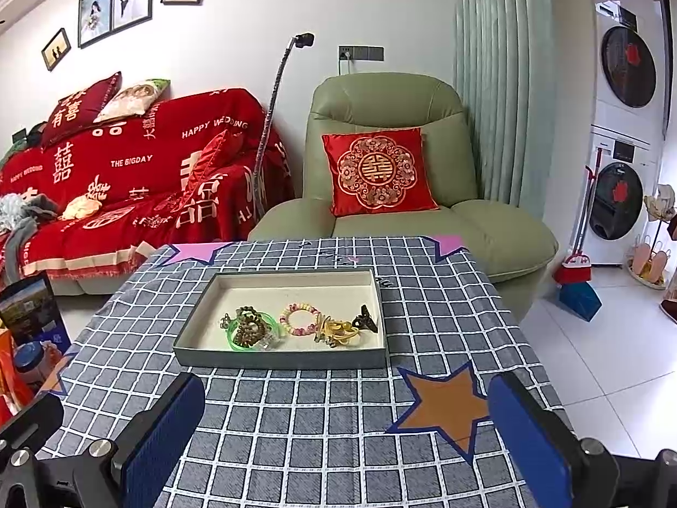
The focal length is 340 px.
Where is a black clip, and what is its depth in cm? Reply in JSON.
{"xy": [368, 318], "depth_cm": 49.3}
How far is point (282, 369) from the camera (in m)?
0.428
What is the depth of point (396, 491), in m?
0.278
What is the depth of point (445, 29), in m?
1.509
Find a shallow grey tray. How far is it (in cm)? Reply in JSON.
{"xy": [279, 357], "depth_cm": 41.6}
